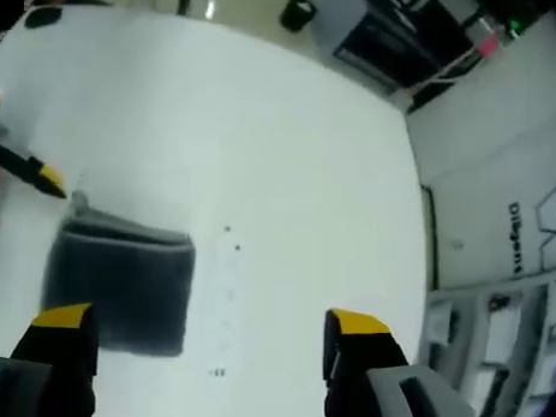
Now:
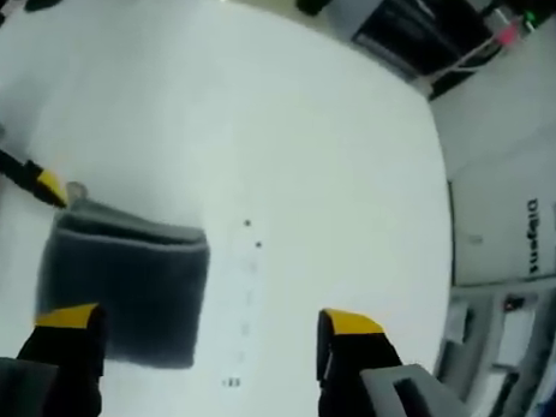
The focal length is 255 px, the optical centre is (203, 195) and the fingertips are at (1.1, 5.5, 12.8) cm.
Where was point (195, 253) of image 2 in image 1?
[181, 253]
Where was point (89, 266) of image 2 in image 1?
[89, 260]
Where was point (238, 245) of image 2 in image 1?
[221, 248]
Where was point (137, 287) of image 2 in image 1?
[131, 280]
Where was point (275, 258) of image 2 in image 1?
[256, 260]
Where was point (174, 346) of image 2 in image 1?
[165, 335]
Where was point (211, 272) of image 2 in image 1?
[197, 271]
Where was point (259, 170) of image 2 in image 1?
[240, 181]
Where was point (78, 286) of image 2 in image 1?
[79, 278]
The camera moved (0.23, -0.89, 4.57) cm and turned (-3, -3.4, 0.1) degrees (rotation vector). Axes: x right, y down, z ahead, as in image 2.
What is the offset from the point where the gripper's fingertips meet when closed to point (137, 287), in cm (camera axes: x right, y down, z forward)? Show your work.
Match in image 1: (131, 280)
Lens distortion: small
Corrected for the turn = (131, 280) rotated by (3, 3.4, -0.1) degrees = (148, 264)
Parallax in y = 264 - 287 = -23 px
Pixels from centre = 264 - 195 = 69 px
Depth = (focal length * move down - pixels from centre * move ahead) / parallax = (255 * (-0.89) - 69 * 4.57) / (-23) = (-226.95 - 315.33) / (-23) = -542.28 / (-23) = 23.6 cm
Right of the camera ≈ -6.5 cm
Down from the camera ≈ 9.2 cm
Offset = (right, down, depth) - fingertips = (-6.5, 9.2, 23.6) - (1.1, 5.5, 12.8) = (-7.6, 3.7, 10.8) cm
Between the fingers? no
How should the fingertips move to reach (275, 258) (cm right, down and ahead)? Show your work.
Match in image 1: (256, 260)
Lens distortion: too large to triangulate
Depth ≈ 33.2 cm
Right of the camera ≈ 9.9 cm
Down from the camera ≈ 8.7 cm
Offset = (right, down, depth) - fingertips = (9.9, 8.7, 33.2) - (1.1, 5.5, 12.8) = (8.8, 3.2, 20.4) cm
Between the fingers? no
